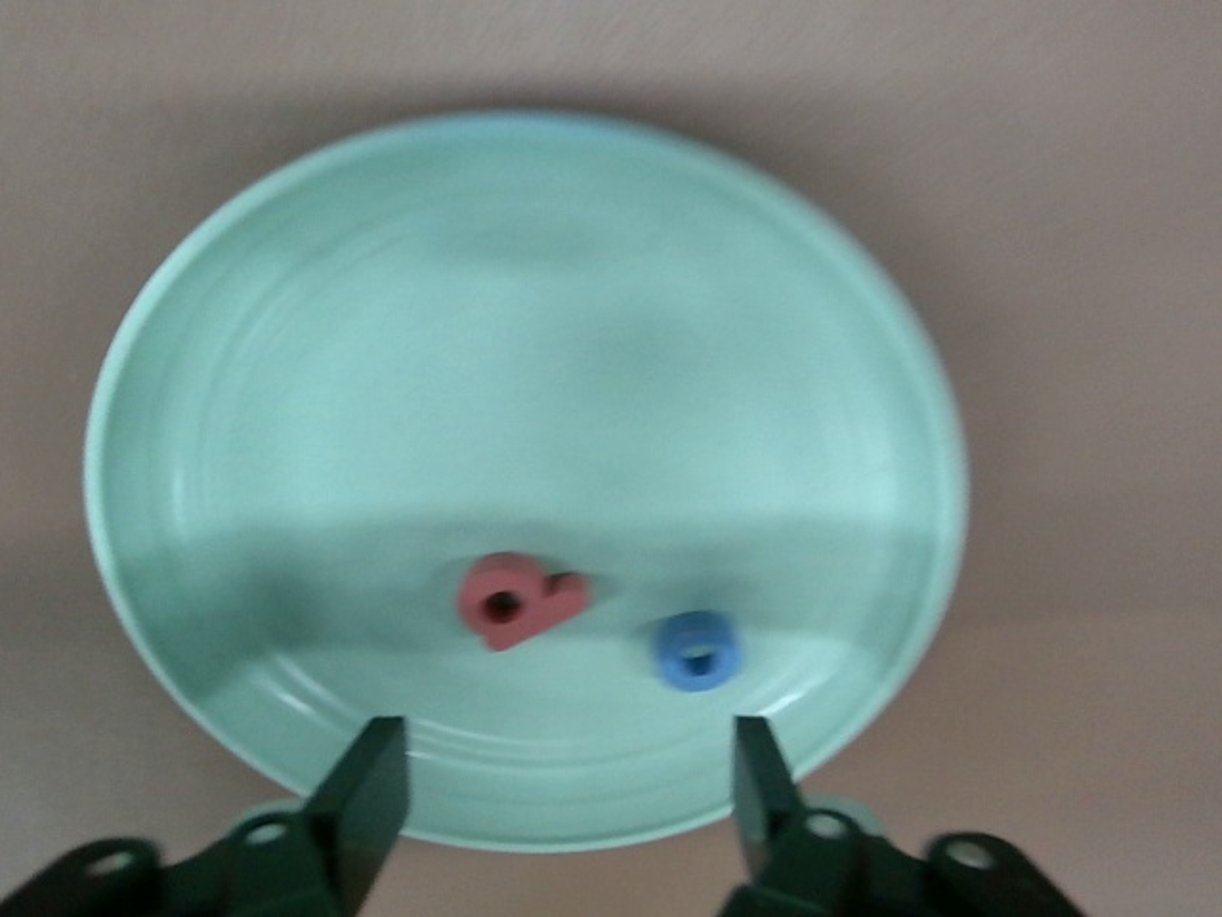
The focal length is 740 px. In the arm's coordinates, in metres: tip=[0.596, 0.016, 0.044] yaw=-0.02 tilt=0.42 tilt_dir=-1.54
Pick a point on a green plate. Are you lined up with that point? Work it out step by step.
Green plate: pixel (562, 339)
Spot straight below the gripper: (574, 623)
Gap right in the image ≈ 0.000 m
Gap up in the image ≈ 0.077 m
Image right, in the arm's axes = (cos(yaw), sin(yaw)) = (cos(-0.02), sin(-0.02)) = (1.000, -0.020)
Image up, in the arm's axes = (-sin(yaw), cos(yaw)) = (0.020, 1.000)
Move = gap right * image right + gap up * image up = 0.000 * (1.000, -0.020) + 0.077 * (0.020, 1.000) = (0.002, 0.077) m
Goal = tip + move = (0.596, 0.016) + (0.002, 0.077) = (0.598, 0.093) m
Distance to move = sqrt(0.002^2 + 0.077^2) = 0.077 m
Lined up (within 0.02 m)? 0.077 >= 0.02, so no
